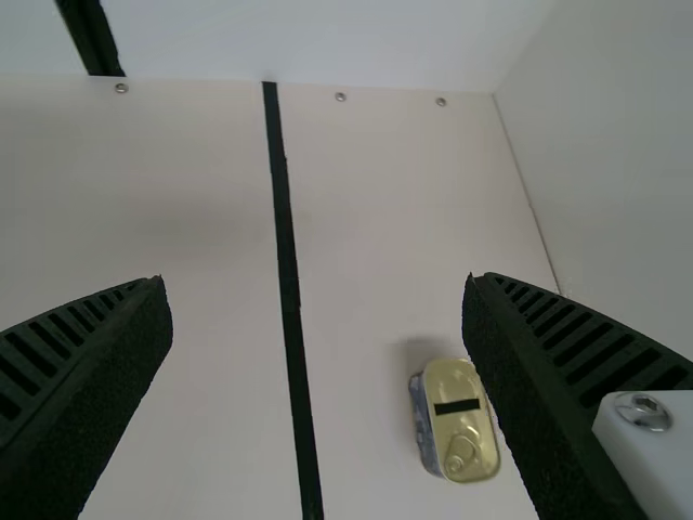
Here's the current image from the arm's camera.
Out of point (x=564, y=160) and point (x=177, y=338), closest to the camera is point (x=177, y=338).
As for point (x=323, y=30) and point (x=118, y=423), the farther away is point (x=323, y=30).
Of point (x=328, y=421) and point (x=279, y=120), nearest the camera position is point (x=328, y=421).
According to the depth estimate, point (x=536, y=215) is 0.529 m from the camera.
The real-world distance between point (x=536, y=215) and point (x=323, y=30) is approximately 0.336 m.
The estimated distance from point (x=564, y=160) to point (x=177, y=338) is 0.453 m.
